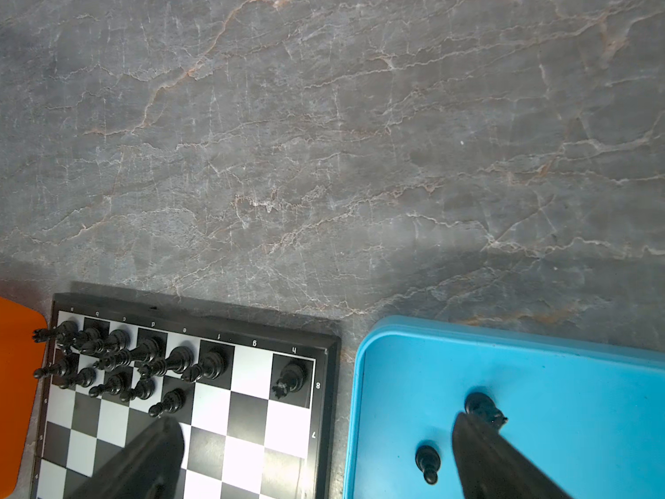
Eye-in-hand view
[request] Give me the depth of the blue tray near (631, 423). I need it in cm. A rough figure will do.
[reply] About 17 cm
[request] State the distance between the gripper fingertips and the board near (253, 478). I need it in cm. A rough figure will do.
[reply] About 16 cm
[request] What's the fingertip-to-target distance if the target is the pawn near (171, 402)? I need it in cm. A rough figure will do.
[reply] About 18 cm
[request] Left of the end effector or right of it, where's the blue tray?
[reply] Right
